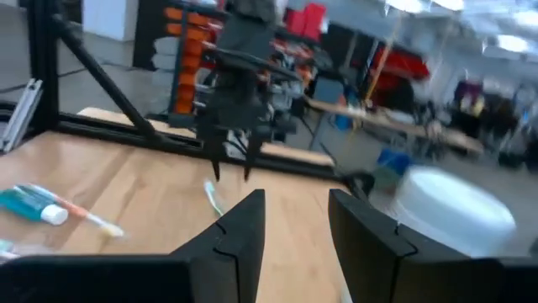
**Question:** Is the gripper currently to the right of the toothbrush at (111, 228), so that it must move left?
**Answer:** Yep

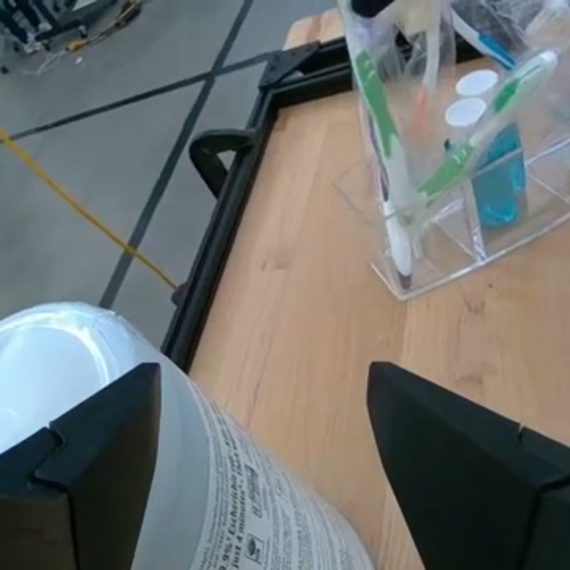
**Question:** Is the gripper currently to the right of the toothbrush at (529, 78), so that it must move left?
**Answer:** Nope

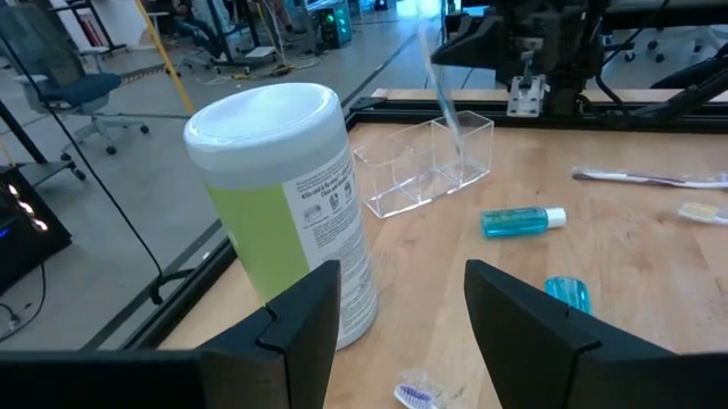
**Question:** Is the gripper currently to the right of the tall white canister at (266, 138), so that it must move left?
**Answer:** Yep

